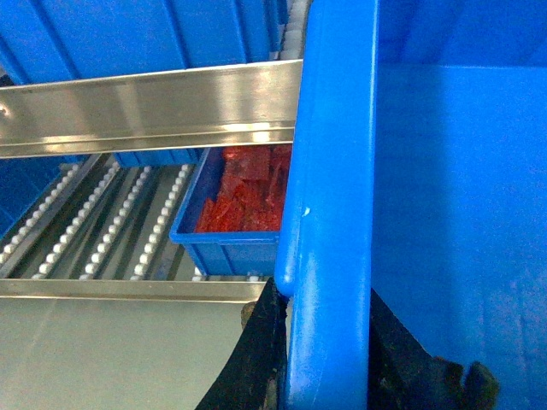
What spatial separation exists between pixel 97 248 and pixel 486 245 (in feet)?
3.161

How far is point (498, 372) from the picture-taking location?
0.192 m

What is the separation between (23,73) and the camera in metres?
0.400

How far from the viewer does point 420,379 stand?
0.063 m

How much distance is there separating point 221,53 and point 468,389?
0.374 meters

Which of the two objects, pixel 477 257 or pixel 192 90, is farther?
pixel 192 90

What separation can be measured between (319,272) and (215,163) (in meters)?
0.879

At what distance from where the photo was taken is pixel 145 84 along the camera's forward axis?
1.277 feet

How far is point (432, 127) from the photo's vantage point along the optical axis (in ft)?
0.828

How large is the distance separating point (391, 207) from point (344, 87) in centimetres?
16.4

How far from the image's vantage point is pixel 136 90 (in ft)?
1.299

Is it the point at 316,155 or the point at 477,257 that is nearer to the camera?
the point at 316,155

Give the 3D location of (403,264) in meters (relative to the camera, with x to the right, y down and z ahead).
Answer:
(0.077, 0.033, 0.218)

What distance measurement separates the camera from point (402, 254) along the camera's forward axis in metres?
0.220

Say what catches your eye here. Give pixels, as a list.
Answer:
- roller shelf (103, 222)
- smaller blue bin (232, 235)
- steel rail (146, 106)

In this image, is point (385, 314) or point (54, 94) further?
point (54, 94)

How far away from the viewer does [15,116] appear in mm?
438

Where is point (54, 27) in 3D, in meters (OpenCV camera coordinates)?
(-0.238, -0.194, 0.361)
